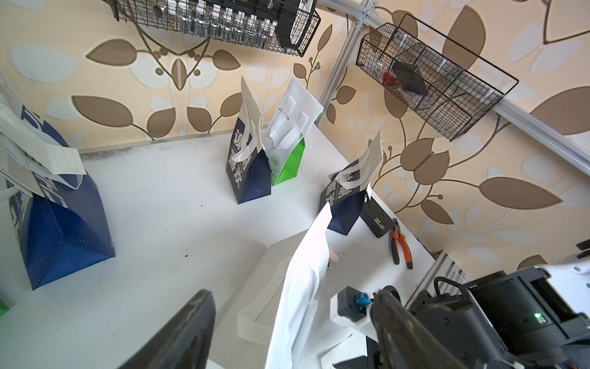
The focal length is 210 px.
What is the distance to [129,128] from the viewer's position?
54.7 cm

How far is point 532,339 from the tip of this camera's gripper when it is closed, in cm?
24.8

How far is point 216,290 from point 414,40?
0.826 metres

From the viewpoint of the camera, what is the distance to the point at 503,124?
54.4 centimetres

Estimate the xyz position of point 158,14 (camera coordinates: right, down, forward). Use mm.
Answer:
(-202, -238, 307)

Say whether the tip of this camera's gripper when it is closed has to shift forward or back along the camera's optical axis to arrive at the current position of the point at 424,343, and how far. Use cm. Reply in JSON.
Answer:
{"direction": "back", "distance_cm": 3.1}

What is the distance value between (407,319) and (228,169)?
55.7 cm

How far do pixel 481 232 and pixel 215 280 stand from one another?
0.775m

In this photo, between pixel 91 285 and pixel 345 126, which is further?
pixel 345 126

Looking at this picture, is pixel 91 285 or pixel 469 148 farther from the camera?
pixel 469 148

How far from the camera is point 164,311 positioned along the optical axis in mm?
368

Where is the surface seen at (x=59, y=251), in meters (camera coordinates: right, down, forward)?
(-0.372, 0.101, 0.326)

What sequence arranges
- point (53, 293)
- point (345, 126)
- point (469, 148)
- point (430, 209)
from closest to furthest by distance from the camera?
point (53, 293), point (469, 148), point (430, 209), point (345, 126)

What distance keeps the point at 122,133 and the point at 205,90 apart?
240 millimetres

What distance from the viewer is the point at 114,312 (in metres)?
0.345

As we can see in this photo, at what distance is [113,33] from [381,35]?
0.730 metres

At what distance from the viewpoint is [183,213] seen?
48.8 centimetres

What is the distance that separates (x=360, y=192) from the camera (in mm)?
493

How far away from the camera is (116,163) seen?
19.96 inches

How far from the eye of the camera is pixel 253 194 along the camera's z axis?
55.8cm

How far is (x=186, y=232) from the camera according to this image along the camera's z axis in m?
0.462

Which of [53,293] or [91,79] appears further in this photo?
[91,79]

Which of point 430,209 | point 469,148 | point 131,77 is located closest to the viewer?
point 131,77

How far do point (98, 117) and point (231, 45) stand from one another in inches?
14.30

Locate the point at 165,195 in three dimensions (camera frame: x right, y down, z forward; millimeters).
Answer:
(-312, 26, 499)

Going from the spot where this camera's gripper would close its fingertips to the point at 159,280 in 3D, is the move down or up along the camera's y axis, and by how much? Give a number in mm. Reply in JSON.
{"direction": "down", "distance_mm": 123}

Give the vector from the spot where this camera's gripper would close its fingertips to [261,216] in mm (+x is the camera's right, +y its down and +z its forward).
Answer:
(-87, 30, 461)
